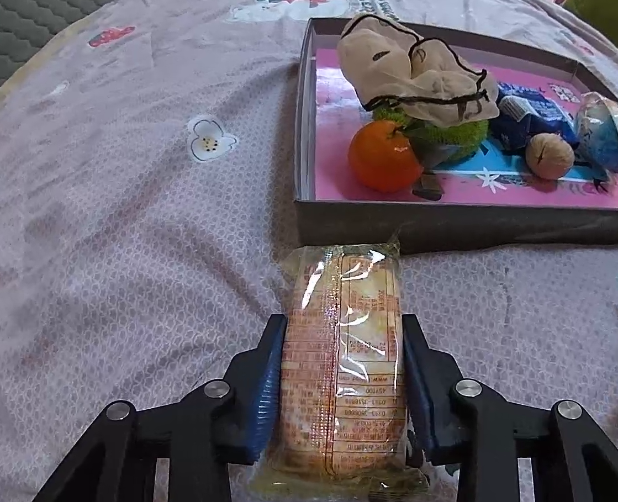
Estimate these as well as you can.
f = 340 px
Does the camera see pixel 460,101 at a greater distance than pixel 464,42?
no
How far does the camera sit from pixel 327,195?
16.7cm
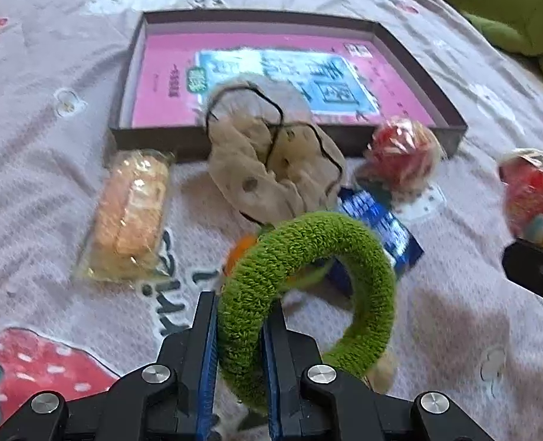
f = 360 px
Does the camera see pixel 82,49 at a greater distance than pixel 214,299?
yes
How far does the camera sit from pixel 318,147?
22.9cm
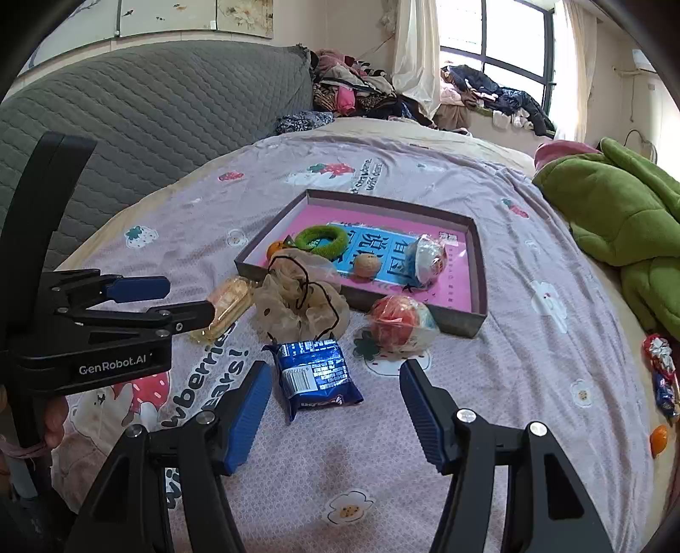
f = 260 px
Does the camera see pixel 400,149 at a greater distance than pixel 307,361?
yes
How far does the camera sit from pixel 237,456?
6.9cm
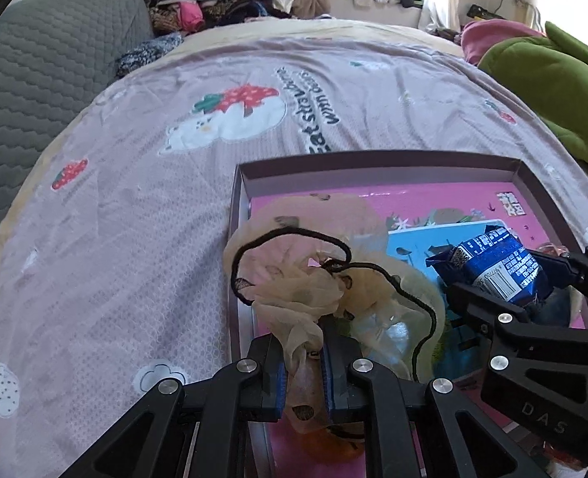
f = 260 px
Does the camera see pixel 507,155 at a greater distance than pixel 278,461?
yes
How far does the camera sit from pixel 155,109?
31.8cm
